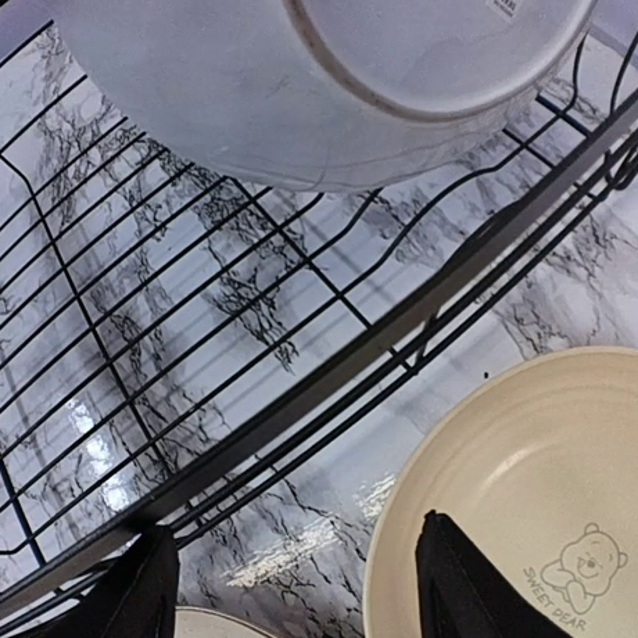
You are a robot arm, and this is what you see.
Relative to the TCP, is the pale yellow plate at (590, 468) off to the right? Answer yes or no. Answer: Yes.
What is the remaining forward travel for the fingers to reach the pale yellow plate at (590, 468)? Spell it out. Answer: Seven centimetres.
